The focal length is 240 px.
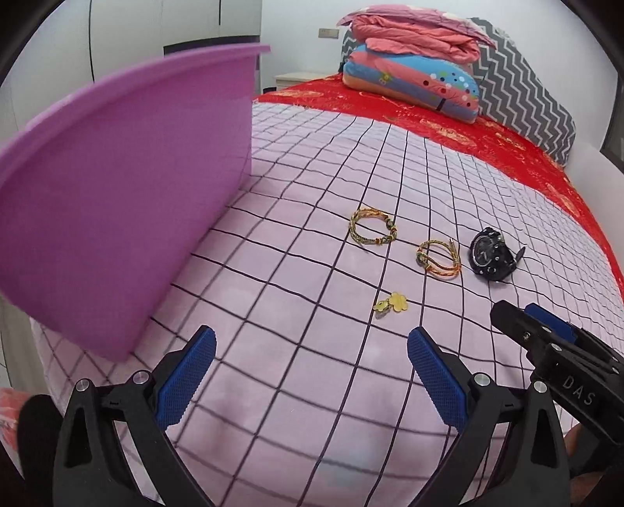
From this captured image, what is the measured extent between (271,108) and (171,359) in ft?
2.240

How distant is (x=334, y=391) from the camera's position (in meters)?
0.157

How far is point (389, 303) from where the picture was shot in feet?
0.676

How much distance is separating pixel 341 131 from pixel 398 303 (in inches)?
16.10

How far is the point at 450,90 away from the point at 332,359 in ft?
3.573

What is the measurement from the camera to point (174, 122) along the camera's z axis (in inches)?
5.05

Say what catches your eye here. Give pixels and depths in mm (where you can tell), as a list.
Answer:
- zigzag pillow [520, 94]
- purple tub [117, 202]: 108 mm
- red sheet [487, 132]: 835 mm
- small yellow flower charm [392, 303]: 210 mm
- black wristwatch [491, 254]: 220 mm

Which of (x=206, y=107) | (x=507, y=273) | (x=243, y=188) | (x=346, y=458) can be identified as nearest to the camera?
(x=346, y=458)

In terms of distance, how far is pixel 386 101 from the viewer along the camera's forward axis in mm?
814

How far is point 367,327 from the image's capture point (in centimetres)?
19.2

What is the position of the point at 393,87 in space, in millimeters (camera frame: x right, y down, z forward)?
(347, -743, 788)

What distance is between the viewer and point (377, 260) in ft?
0.782

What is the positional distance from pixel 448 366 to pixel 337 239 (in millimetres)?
188

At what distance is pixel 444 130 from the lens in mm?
643

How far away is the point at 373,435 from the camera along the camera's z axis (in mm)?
137

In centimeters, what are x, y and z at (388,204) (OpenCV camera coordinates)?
(10.1, -7.4, 30.0)

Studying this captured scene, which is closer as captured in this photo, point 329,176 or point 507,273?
point 507,273

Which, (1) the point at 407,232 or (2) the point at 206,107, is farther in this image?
(1) the point at 407,232
